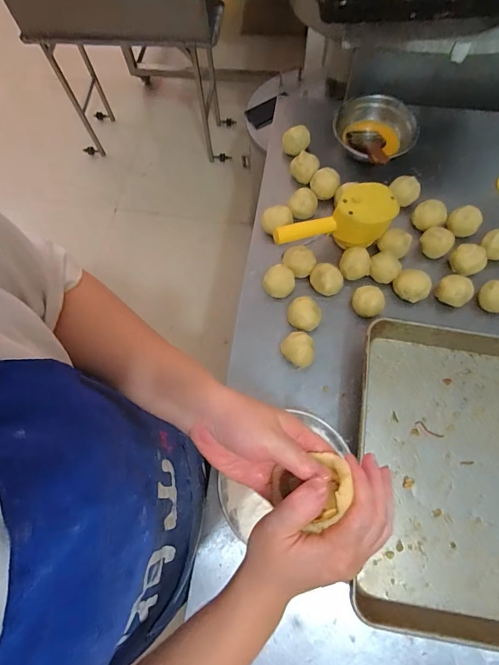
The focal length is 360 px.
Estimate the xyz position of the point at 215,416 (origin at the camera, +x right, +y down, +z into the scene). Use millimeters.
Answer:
(-28, 70, 297)

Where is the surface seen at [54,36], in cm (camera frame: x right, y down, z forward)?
(-70.8, -107.4, 129.6)

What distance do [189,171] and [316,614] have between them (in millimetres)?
1734

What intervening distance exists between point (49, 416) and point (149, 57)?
218.2cm

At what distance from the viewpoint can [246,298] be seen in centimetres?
65.8

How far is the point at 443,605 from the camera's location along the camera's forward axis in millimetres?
467

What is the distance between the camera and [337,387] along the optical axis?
593mm

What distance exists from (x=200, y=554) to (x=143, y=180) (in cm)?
169.2

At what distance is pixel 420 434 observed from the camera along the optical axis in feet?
1.772

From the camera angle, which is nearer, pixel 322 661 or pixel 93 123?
pixel 322 661

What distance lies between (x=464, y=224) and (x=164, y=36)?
122.0 cm

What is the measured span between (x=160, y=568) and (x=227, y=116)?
194.9 centimetres

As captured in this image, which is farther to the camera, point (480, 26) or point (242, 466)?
point (480, 26)

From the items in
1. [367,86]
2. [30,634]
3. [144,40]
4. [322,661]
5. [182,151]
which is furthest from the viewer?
[182,151]

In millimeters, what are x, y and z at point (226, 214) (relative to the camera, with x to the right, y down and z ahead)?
(-109, -559, 1692)

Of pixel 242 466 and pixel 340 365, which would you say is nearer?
pixel 242 466

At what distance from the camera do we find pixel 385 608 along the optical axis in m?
0.460

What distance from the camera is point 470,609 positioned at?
467 mm

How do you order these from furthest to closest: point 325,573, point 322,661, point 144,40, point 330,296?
1. point 144,40
2. point 330,296
3. point 322,661
4. point 325,573

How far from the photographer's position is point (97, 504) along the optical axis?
0.205 metres

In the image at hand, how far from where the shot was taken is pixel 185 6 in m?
1.101

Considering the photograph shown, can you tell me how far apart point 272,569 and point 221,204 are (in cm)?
164.0

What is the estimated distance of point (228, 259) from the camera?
167.0 cm
